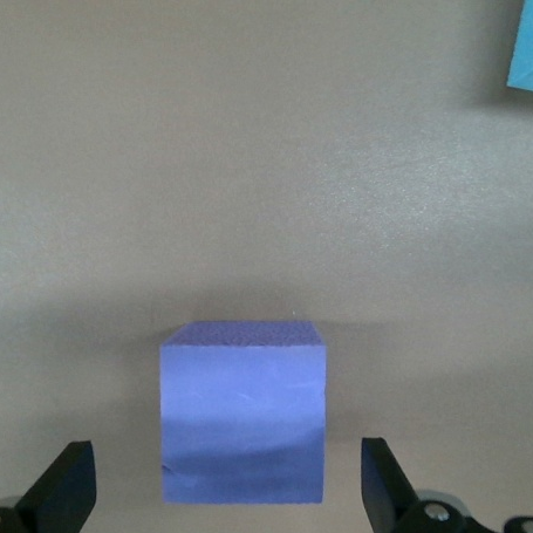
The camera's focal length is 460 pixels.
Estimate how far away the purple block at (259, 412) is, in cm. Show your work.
Physical span ~ 5.7 cm
Endpoints: (161, 412), (325, 412)
Span in the image = 325 - 161 = 164 px
Distance from the camera = focal length * physical span / span in the image = 460 * 5.7 / 164 = 16.0 cm
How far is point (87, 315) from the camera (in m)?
0.22
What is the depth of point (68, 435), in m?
0.22
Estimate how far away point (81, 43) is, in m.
0.21
